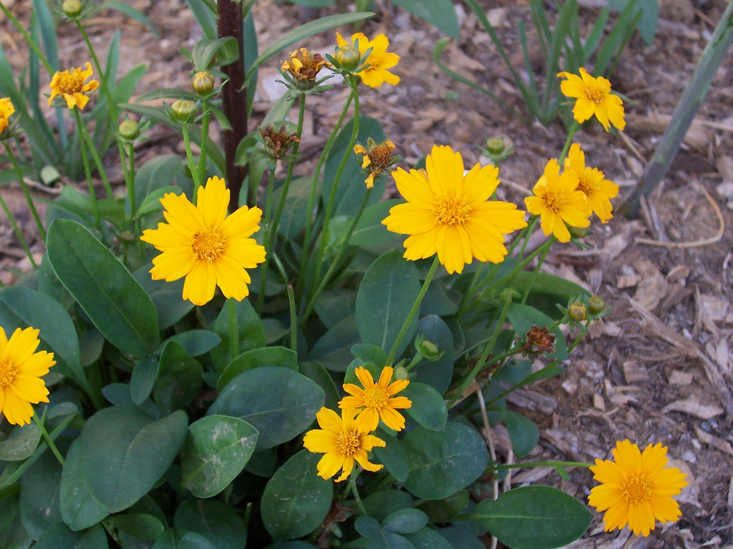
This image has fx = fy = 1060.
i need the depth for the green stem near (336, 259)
39.3 cm
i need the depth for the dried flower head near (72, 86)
39.2 cm
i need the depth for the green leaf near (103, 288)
38.8 cm
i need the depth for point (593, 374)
47.0 cm
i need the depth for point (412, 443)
38.3 cm
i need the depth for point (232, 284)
32.9 cm
